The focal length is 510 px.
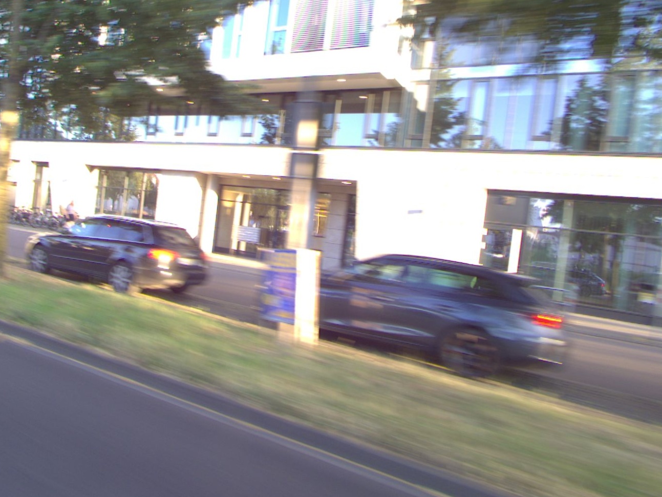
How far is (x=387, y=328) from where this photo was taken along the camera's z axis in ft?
23.4

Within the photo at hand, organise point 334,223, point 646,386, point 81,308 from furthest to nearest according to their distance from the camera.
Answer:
point 334,223, point 646,386, point 81,308

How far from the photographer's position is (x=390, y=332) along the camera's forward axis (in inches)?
281

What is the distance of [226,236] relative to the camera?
85.7 ft

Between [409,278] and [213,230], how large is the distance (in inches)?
752

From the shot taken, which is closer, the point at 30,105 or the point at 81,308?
the point at 81,308

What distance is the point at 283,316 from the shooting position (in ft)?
20.8

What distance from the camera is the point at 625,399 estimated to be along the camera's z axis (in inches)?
280

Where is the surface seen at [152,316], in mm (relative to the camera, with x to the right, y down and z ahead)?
(-2446, 901, 6713)

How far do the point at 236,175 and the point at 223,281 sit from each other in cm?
993

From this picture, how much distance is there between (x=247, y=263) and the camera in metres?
20.2

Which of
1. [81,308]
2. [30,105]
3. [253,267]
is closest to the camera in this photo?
[81,308]

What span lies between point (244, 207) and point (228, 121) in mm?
18299

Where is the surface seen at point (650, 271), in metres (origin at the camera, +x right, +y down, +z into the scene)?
(9.29, 0.63, 16.02)

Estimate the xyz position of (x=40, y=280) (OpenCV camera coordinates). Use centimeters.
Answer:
(-535, 57, 877)

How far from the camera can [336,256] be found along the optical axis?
22.1 meters

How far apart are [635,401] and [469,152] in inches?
480

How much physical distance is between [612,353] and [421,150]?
9947 millimetres

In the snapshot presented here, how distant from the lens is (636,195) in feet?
51.9

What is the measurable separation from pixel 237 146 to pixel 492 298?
17294mm

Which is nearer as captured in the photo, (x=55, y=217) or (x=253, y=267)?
(x=253, y=267)

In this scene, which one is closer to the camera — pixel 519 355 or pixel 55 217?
pixel 519 355

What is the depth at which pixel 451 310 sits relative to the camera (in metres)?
6.77
